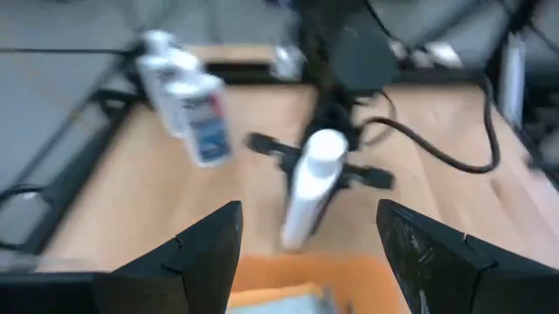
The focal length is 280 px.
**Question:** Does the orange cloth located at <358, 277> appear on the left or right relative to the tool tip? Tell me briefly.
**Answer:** Going by the photo, right.

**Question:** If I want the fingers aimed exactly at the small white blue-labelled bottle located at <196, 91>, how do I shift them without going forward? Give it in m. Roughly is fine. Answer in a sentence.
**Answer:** Jog 0.12 metres left and 0.02 metres up.

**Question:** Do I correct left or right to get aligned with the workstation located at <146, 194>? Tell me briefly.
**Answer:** Left, I think.

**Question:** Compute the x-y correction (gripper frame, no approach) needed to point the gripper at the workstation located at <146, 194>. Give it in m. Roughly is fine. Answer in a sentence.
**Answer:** To center the workstation located at <146, 194> on the tool axis, the gripper moves 0.22 metres left and 0.14 metres down.

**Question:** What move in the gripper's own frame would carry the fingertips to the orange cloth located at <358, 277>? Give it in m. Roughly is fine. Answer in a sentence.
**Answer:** It's 0.07 metres right, 0.17 metres down and 0.15 metres forward.

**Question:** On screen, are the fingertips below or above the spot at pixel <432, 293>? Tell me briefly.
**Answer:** In the photo, the fingertips are above the spot at pixel <432, 293>.

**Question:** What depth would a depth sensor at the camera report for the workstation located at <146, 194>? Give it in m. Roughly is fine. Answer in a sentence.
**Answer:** It's about 0.43 metres away.

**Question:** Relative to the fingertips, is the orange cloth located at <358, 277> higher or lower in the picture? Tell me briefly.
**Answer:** In the picture, the orange cloth located at <358, 277> appears lower than the fingertips.

